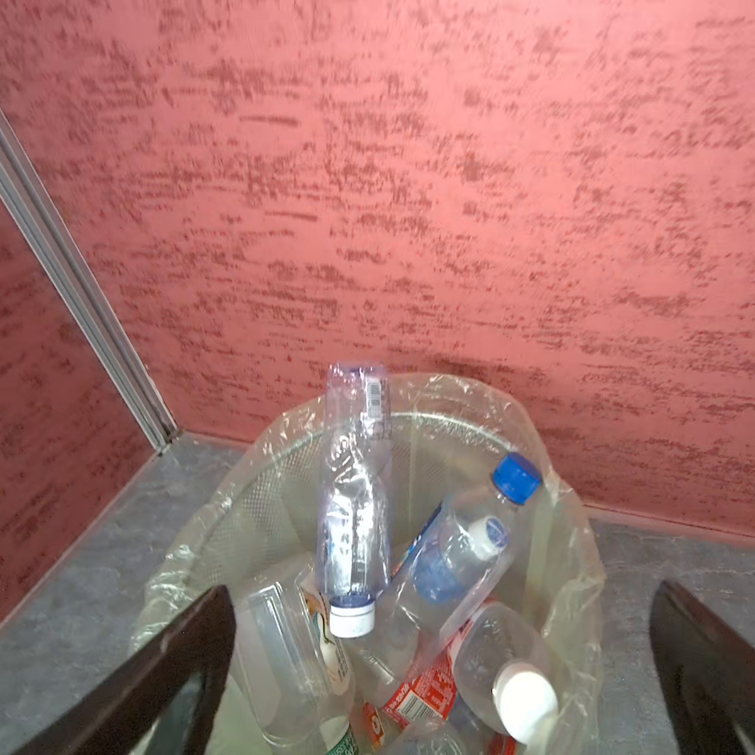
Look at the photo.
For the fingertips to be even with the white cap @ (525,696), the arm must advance 6.8 centimetres.
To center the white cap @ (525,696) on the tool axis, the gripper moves 5.0 centimetres right and 16.5 centimetres down.
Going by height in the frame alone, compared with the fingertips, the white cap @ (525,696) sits lower.
